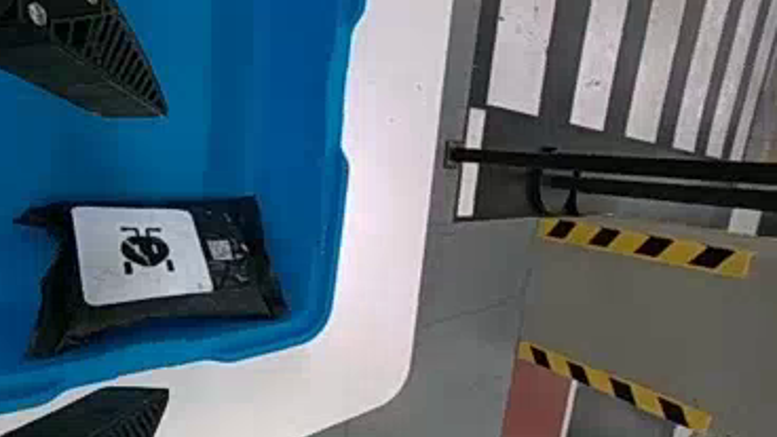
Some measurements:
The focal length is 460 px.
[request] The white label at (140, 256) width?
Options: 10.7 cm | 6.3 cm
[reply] 6.3 cm
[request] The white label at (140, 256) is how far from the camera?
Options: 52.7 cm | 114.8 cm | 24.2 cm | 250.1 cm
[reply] 24.2 cm
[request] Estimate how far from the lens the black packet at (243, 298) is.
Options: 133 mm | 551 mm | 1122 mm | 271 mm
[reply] 271 mm
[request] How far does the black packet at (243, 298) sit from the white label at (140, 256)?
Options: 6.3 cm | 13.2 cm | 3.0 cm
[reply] 6.3 cm
